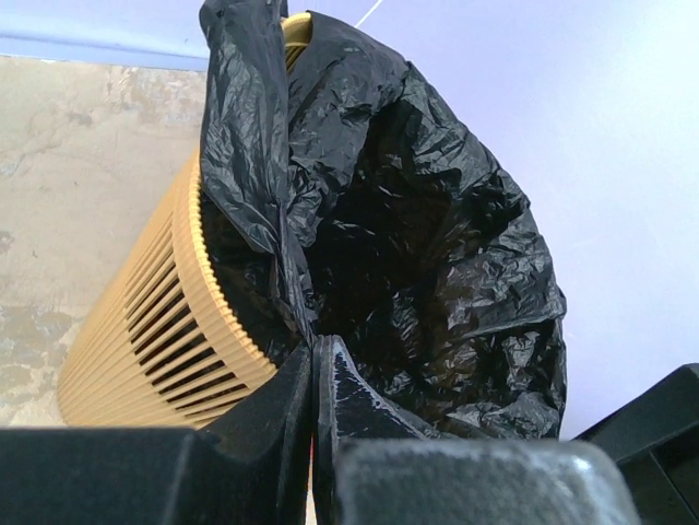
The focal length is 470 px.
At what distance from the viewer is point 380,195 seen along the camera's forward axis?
321mm

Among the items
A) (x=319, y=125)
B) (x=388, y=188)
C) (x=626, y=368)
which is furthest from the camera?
(x=626, y=368)

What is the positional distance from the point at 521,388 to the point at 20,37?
0.56 meters

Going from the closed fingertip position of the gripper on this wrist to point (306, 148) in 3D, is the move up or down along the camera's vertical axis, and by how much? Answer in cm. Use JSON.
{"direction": "up", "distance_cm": 7.9}

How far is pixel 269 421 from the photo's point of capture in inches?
3.30

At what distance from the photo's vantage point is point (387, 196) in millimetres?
322

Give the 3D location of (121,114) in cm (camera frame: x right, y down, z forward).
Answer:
(-24.9, -16.2, 50.9)

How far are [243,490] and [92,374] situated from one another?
0.966ft

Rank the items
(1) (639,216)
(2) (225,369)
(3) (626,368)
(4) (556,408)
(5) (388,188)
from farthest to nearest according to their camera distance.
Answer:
1. (3) (626,368)
2. (1) (639,216)
3. (5) (388,188)
4. (4) (556,408)
5. (2) (225,369)

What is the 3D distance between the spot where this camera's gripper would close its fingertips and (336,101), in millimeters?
138

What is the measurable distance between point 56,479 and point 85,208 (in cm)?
47.5

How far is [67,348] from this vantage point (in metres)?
0.38

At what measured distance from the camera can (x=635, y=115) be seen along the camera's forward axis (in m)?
0.56

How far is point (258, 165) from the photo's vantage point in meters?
0.17

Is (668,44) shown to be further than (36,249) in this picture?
Yes

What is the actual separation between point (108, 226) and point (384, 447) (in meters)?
0.48

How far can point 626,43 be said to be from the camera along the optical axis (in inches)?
21.48

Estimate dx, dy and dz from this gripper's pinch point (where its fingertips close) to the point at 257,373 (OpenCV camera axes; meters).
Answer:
(-0.025, 0.014, 0.021)

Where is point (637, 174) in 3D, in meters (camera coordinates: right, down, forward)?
(0.350, -0.107, 0.569)

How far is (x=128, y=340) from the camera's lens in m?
0.23

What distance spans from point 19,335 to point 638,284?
2.200 ft

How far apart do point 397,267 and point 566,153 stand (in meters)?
0.39

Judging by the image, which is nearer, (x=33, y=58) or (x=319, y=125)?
(x=319, y=125)

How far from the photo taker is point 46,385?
365 millimetres

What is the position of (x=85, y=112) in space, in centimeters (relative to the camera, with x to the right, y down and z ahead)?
(-27.3, -15.5, 48.1)

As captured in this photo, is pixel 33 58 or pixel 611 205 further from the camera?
pixel 611 205

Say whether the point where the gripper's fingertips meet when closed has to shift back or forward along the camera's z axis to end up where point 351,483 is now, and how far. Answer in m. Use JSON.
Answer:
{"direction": "back", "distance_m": 0.115}
